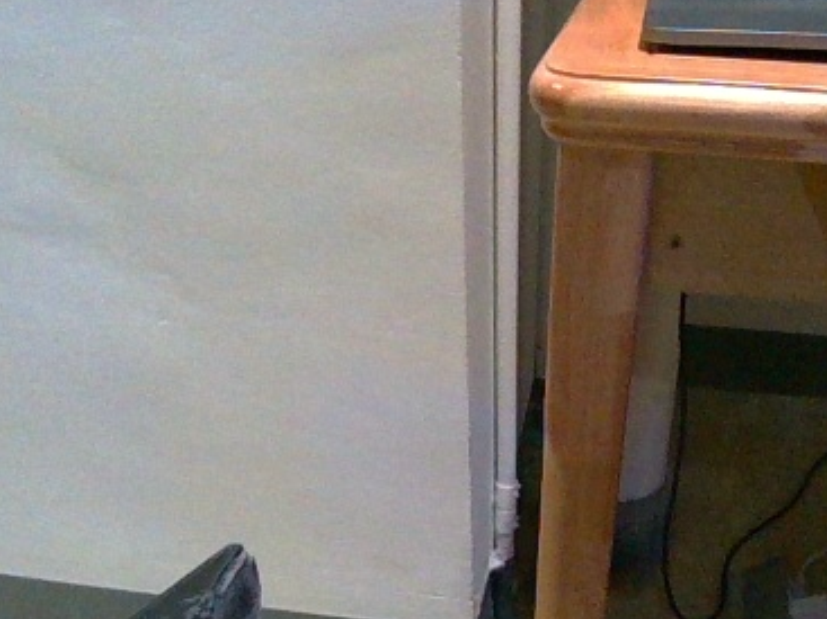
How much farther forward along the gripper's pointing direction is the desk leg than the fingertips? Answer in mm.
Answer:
275
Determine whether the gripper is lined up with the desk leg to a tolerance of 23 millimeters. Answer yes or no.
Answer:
No.
